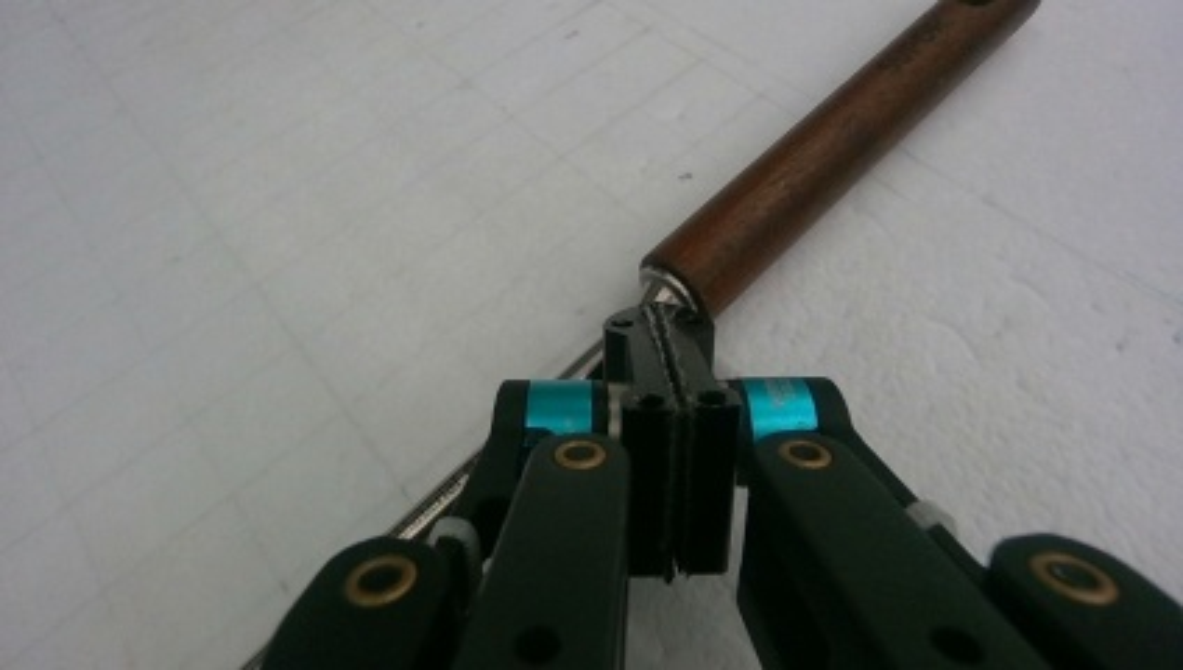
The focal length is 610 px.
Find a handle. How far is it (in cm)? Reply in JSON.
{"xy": [712, 258], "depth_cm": 9.9}
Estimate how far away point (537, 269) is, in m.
0.128
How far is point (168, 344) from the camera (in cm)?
12.5
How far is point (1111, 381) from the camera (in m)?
0.108
